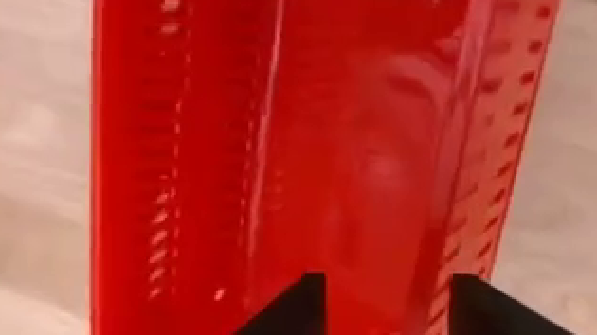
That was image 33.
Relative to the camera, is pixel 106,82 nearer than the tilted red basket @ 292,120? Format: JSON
{"result": true}
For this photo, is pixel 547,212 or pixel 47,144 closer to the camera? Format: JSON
{"result": "pixel 547,212"}
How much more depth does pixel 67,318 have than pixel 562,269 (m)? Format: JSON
{"result_m": 0.070}
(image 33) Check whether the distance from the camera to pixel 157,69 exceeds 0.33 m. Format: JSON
{"result": false}
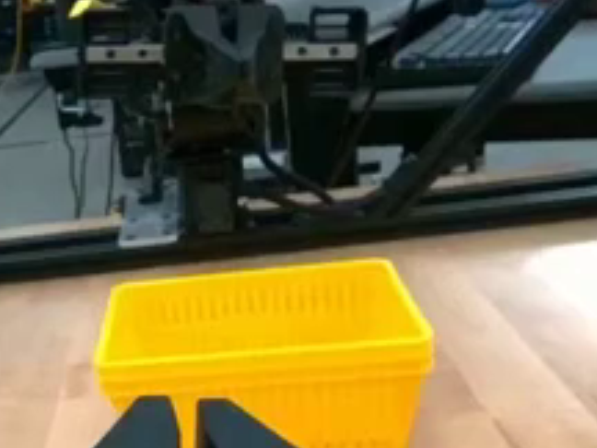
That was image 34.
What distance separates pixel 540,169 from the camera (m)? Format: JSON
{"result_m": 0.891}
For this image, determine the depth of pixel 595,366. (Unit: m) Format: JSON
{"result_m": 0.534}
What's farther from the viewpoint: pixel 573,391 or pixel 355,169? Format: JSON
{"result": "pixel 355,169"}
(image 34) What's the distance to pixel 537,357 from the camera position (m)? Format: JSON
{"result_m": 0.545}
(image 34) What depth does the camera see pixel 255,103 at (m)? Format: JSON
{"result_m": 0.572}
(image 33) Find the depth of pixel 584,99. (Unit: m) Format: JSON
{"result_m": 0.202}
